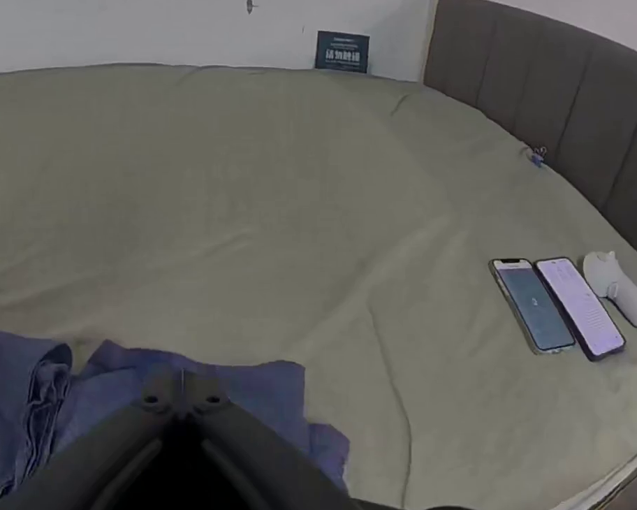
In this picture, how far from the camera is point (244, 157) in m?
0.587 m
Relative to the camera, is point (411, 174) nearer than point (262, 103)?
yes
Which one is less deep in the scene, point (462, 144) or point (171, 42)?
point (462, 144)
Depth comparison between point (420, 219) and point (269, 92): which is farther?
point (269, 92)
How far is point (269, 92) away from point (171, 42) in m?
0.432 m
